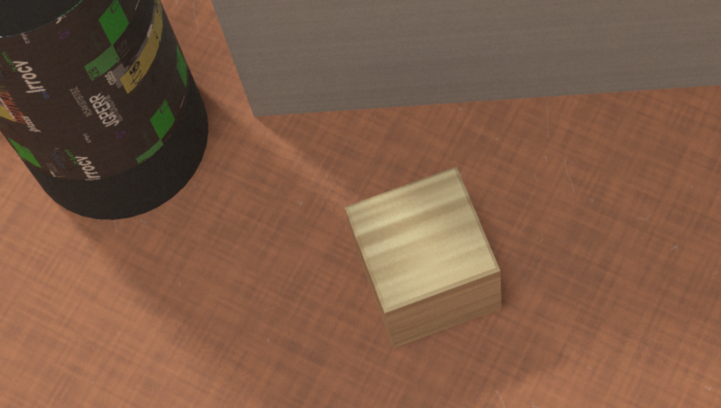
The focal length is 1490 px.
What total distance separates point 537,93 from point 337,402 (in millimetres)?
150

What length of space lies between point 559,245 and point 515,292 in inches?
1.03

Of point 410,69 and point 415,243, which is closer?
point 415,243

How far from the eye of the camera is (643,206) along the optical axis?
58.3cm

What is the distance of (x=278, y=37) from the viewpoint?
556 millimetres

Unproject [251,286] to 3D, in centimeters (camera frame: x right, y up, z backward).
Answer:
(-4.3, -3.3, -58.6)

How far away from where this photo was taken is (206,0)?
0.640 meters

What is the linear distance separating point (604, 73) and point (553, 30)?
1.69 inches

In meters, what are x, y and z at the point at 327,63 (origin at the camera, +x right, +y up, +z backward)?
(-0.013, 0.054, -0.575)

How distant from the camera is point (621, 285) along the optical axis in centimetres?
57.1

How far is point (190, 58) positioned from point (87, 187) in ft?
0.280

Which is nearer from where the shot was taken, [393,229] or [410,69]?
[393,229]

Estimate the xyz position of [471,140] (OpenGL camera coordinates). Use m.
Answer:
(0.045, 0.026, -0.601)

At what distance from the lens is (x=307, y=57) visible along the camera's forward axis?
0.570 metres

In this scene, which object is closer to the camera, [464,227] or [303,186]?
[464,227]

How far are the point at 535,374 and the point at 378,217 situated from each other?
86 mm

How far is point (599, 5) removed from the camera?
21.27 inches

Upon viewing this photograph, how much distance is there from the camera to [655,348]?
1.838 ft

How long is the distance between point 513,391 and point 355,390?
0.059 meters

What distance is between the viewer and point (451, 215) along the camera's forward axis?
0.542 metres

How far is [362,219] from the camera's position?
0.544m
